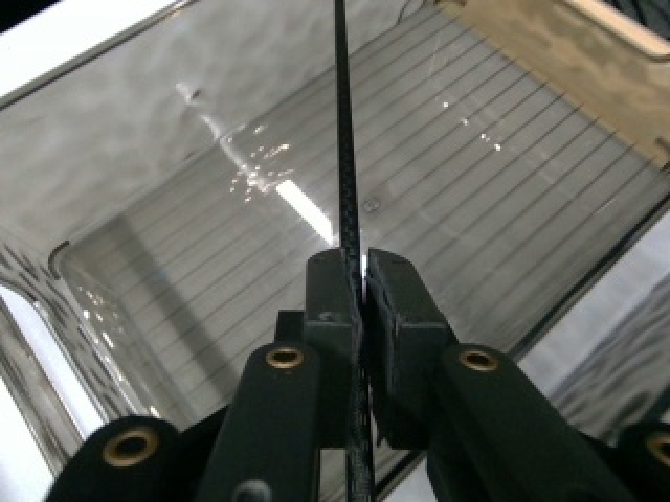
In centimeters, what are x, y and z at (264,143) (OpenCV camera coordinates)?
(-3.4, -5.2, 22.0)

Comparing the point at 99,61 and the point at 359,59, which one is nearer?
the point at 99,61

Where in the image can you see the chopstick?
(346,157)

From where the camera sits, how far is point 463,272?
0.20 meters

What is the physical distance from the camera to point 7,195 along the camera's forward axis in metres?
0.16

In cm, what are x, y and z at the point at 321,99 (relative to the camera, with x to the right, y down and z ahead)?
(-0.7, -7.7, 22.9)

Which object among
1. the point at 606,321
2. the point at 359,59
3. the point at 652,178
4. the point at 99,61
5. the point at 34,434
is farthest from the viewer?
the point at 359,59

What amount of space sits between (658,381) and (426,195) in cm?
11.8

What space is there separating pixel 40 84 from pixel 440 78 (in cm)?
18.0

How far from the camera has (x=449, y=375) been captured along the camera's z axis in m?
0.07

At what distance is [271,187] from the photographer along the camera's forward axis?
211 mm

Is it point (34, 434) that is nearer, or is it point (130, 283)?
point (34, 434)

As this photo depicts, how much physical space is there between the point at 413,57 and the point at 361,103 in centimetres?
4.1

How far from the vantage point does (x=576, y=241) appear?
0.662ft

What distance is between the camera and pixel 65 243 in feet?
0.65

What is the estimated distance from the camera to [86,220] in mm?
197

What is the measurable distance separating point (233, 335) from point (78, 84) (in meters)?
0.11

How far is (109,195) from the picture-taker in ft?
0.65
